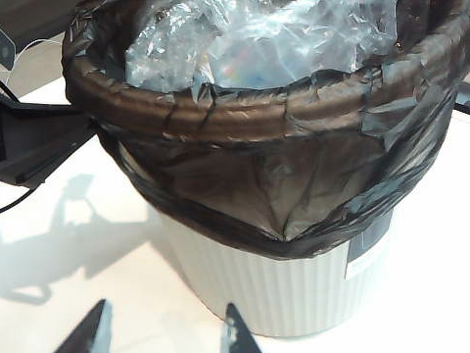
| side shift to align with the black garbage bag at [280, 174] | right: 0.041 m |
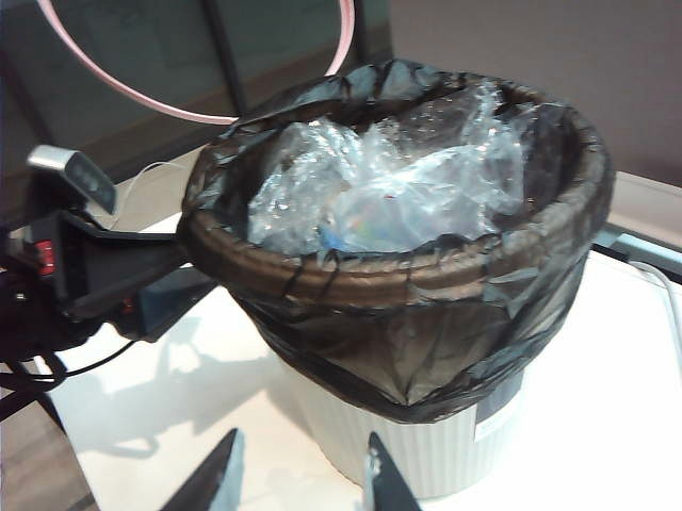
| side shift to align with the black garbage bag at [412, 334] | right: 0.036 m |
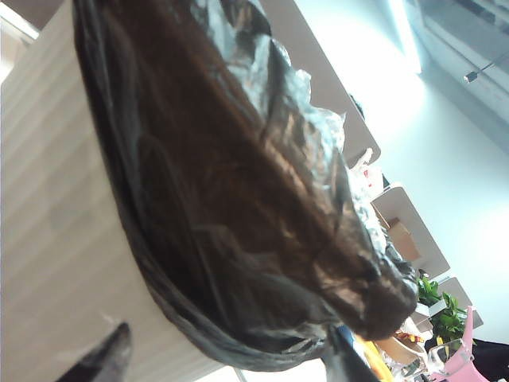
| side shift to align with the black garbage bag at [257, 256] | right: 0.008 m |
